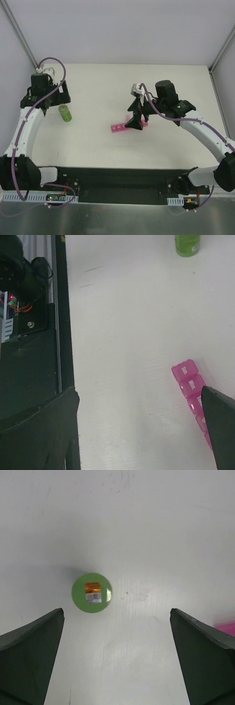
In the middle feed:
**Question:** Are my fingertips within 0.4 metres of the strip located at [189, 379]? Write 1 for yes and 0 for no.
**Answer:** 1

